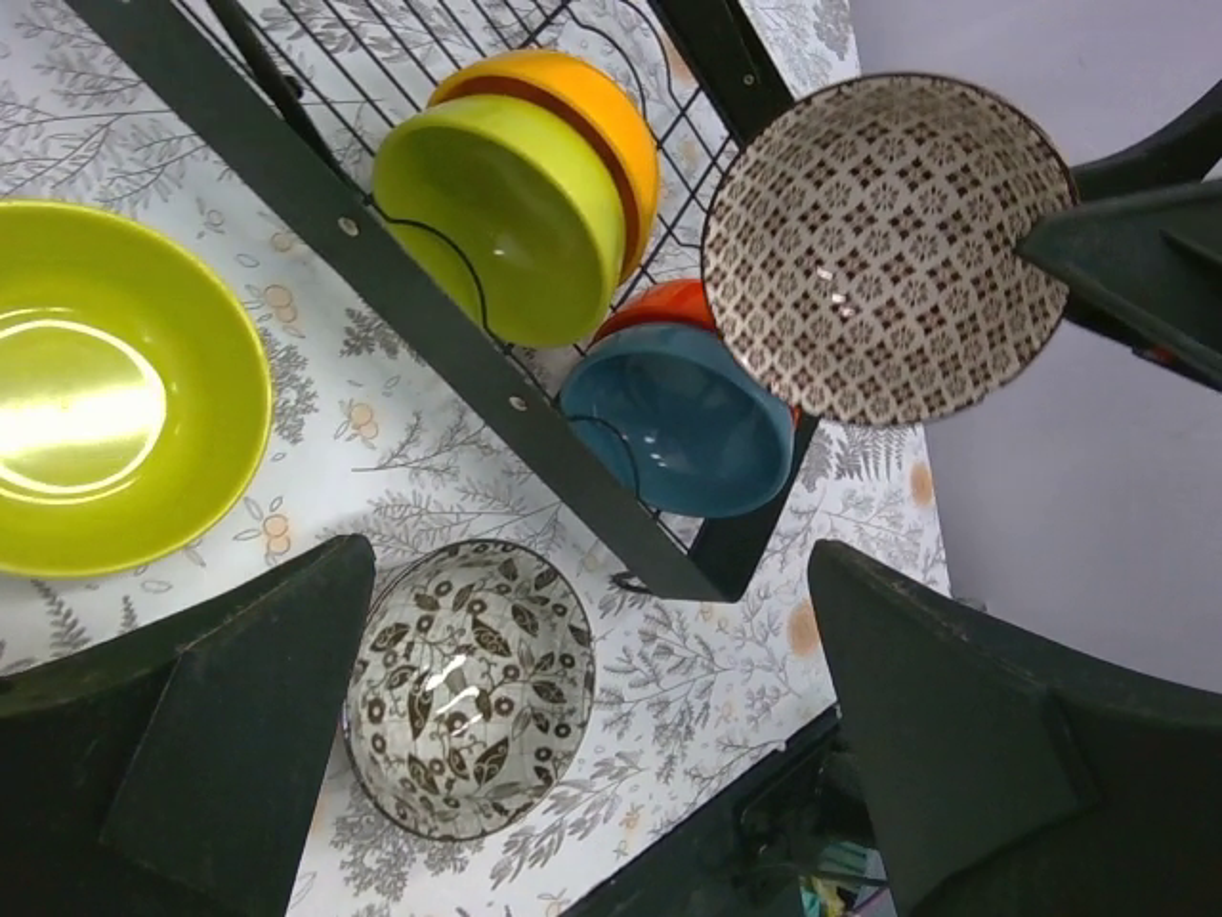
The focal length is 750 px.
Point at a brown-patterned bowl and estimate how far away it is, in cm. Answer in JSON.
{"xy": [871, 291], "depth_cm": 26.4}
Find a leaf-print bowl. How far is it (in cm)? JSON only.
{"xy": [472, 677], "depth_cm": 34.6}
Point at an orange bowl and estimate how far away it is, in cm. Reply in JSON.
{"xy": [562, 85], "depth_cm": 27.8}
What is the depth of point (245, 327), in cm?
25.4
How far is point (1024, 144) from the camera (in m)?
0.216
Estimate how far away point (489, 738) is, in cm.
33.8
